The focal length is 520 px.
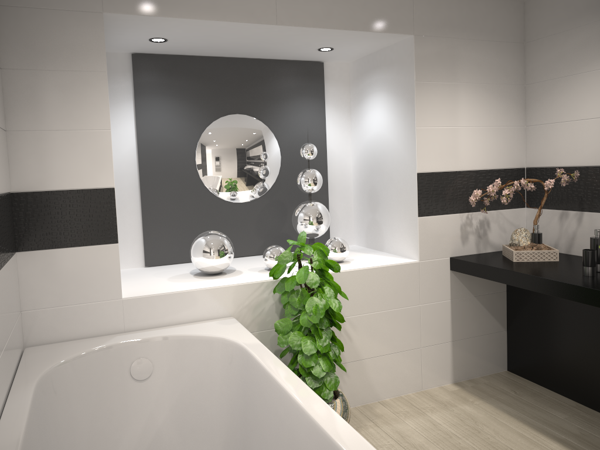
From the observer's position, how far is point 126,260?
134 inches

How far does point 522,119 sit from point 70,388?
315cm

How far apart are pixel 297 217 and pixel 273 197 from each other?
0.37 metres

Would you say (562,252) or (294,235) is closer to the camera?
(562,252)

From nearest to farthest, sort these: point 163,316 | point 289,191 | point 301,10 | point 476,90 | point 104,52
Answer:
point 104,52 → point 163,316 → point 301,10 → point 476,90 → point 289,191

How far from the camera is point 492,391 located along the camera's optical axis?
3305 mm

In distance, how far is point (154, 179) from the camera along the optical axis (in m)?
3.43

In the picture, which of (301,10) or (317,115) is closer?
(301,10)

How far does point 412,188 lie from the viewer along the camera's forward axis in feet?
10.8

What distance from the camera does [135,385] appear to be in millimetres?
2480

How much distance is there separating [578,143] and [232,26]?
86.3 inches

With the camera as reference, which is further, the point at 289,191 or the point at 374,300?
the point at 289,191

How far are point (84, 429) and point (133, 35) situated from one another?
6.72 feet

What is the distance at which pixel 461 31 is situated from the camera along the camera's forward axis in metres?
3.31

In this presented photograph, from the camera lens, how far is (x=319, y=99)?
3853mm

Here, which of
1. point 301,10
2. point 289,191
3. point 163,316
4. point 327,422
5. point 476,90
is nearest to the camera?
point 327,422

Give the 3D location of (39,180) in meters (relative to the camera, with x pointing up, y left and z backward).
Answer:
(0.13, 1.22, -2.43)

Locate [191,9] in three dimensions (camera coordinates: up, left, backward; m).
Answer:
(1.01, 0.55, -2.66)

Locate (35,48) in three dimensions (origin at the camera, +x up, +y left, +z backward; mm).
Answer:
(734, 1220, -2396)

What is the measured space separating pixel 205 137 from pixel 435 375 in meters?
2.19

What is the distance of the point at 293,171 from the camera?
3803 millimetres

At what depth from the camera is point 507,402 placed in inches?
124

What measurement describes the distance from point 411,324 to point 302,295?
996mm
